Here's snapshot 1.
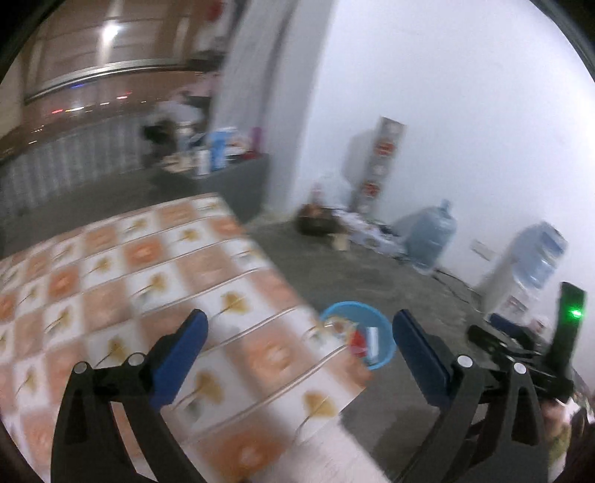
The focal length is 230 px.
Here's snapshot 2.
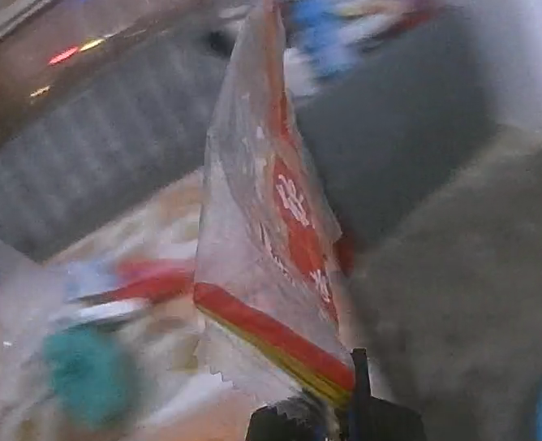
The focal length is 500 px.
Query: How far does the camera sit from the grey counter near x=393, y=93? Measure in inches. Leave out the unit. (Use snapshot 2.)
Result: 42.8
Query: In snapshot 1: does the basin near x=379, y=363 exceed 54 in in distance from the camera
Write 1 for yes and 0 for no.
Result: 0
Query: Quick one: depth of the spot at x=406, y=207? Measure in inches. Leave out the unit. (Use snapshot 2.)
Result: 47.3
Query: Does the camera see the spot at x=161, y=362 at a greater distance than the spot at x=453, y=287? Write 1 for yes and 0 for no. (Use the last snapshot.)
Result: 0
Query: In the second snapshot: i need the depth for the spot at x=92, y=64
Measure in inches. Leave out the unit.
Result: 89.3
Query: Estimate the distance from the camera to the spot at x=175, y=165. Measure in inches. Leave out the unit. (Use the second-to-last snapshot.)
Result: 37.0
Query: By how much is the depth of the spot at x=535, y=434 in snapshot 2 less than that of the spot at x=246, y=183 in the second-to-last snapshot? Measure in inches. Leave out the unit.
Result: 21.6
